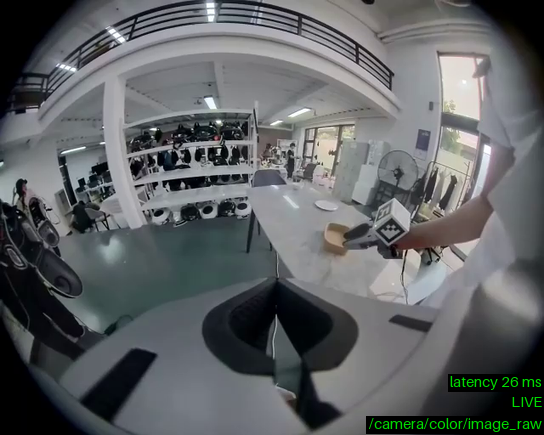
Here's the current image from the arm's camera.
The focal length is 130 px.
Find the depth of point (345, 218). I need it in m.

0.70

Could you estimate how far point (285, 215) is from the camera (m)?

0.71

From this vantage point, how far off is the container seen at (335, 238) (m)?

0.54

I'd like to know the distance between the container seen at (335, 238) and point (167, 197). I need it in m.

2.52

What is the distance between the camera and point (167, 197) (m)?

1.86

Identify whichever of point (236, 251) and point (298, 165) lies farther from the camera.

point (298, 165)

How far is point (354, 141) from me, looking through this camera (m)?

2.81

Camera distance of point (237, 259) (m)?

1.34

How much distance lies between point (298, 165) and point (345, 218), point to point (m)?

5.38

